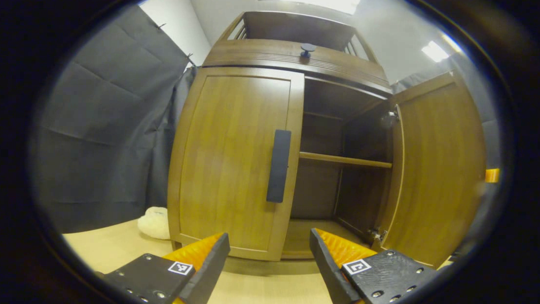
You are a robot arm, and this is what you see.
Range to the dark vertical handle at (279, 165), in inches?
11.5
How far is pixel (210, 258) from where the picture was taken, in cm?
8.9
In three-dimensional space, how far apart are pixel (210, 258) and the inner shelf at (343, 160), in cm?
32.2
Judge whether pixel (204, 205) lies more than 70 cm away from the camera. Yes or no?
No
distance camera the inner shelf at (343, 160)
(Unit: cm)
32.2
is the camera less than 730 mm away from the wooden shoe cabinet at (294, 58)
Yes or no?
Yes
